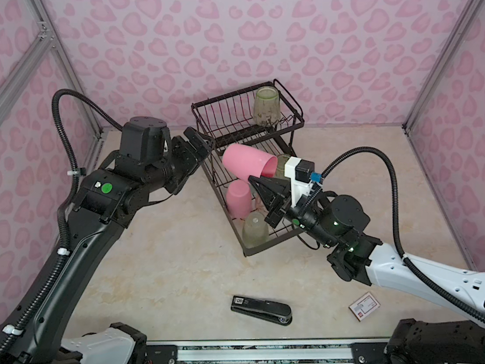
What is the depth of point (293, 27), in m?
0.977
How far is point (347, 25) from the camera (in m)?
0.973
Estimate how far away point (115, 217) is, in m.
0.444
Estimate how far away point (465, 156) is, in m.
0.991
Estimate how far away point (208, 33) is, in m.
0.984
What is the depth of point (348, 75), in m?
1.104
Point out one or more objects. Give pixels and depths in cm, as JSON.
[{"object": "yellow-green cup", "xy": [266, 99], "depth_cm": 91.2}, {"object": "small red white card", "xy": [366, 304], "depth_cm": 82.2}]
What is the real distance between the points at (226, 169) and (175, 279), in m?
0.364
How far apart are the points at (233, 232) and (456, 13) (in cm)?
89.6
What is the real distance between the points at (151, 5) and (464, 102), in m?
0.964
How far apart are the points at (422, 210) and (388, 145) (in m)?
0.283
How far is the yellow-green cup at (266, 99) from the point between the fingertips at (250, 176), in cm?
31.7
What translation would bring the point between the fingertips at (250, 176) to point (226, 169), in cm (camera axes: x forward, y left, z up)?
5.4, 5.1, 1.3
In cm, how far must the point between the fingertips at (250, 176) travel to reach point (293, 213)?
11.5
